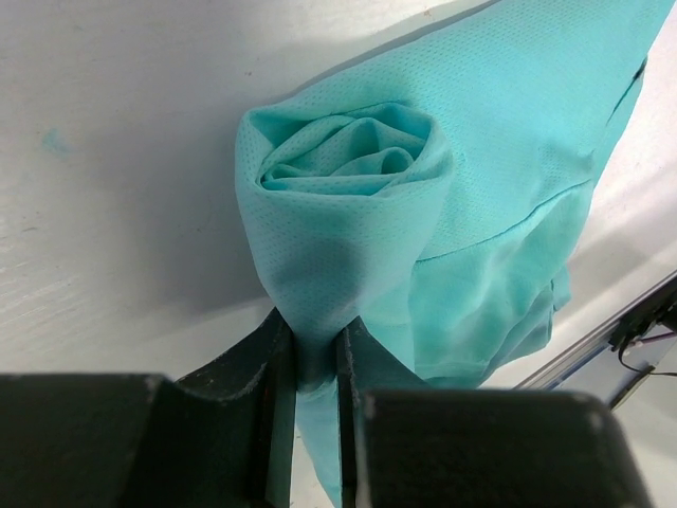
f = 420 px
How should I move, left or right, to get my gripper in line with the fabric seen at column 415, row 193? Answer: Right.
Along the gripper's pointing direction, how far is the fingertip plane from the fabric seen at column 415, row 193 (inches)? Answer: ~0.2 in.
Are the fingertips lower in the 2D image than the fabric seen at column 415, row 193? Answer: Yes.
